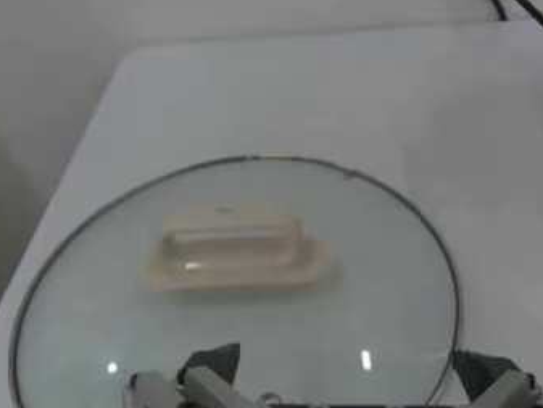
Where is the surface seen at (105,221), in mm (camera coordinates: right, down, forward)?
(-126, 14, 419)

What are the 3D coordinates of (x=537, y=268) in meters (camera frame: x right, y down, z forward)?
(0.179, 0.043, 0.340)

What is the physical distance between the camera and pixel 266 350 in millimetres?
313

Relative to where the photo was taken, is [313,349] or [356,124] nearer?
[313,349]

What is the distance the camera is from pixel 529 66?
0.527 metres

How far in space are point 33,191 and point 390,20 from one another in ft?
1.805

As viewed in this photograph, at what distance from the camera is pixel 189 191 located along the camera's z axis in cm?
43.3

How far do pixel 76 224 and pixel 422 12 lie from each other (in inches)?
17.80

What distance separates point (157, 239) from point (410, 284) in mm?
161

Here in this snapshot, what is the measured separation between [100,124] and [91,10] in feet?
0.565

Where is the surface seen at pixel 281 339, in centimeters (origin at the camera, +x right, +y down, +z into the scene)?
(0.6, 8.2, 31.8)

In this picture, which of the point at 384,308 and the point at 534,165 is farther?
the point at 534,165

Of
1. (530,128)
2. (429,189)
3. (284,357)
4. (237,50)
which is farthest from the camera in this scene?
(237,50)

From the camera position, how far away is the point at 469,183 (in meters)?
0.411

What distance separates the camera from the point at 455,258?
35.6 centimetres

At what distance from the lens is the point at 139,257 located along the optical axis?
1.259 ft

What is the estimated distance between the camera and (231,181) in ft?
1.425

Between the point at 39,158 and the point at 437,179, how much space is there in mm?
566

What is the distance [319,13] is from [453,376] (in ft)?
1.537

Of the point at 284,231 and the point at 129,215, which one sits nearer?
the point at 284,231

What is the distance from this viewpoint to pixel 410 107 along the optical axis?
49.8 cm

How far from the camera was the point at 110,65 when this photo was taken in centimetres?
67.4

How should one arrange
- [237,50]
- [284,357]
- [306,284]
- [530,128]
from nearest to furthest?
[284,357] < [306,284] < [530,128] < [237,50]
